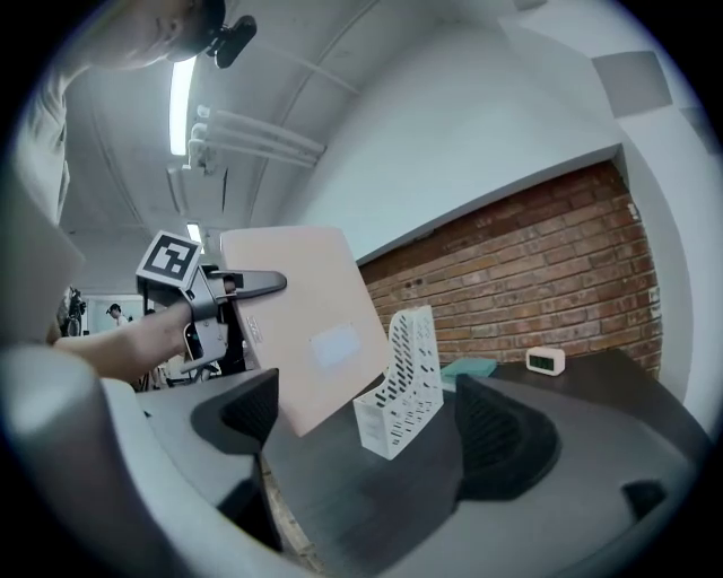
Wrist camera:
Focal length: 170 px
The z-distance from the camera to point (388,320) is 1.056 m.
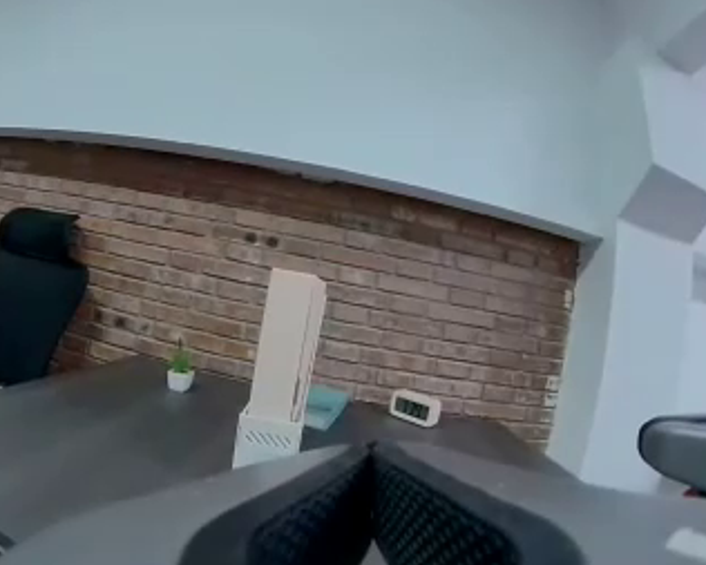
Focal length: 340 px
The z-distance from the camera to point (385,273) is 1.055 m.
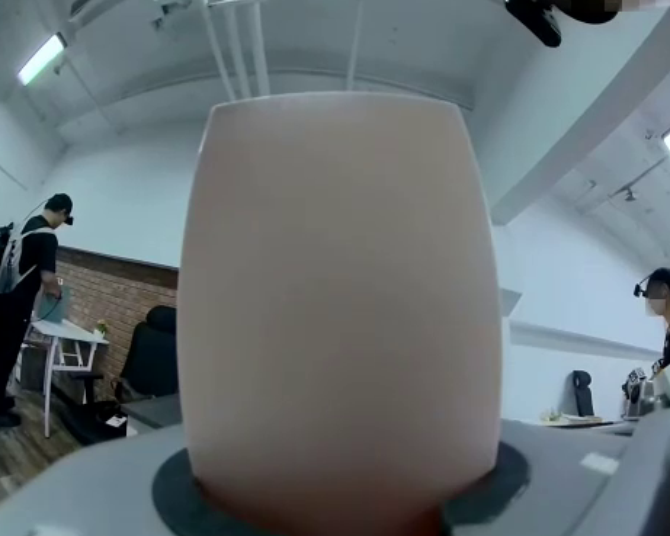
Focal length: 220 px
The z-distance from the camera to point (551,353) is 1.337 m.
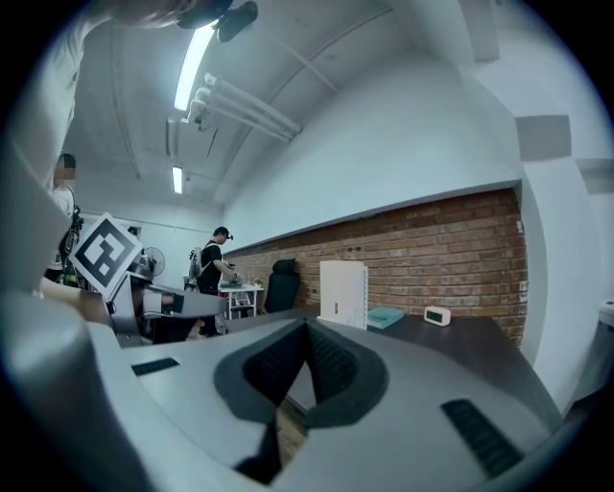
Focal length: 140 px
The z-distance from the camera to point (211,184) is 3.306 m.
